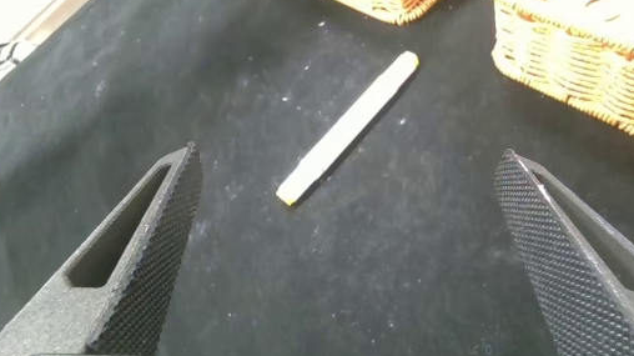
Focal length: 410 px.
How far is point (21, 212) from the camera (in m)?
0.456
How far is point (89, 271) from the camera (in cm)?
8.4
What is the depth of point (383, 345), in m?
0.235
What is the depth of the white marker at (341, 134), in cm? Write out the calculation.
True size: about 15.4 cm
Endpoints: (282, 199), (414, 54)
Size in the image = sqrt((414 - 282)^2 + (199 - 54)^2) = 196 px
Distance = focal length * true size / size in the image = 410 * 15.4 / 196 = 32.2 cm
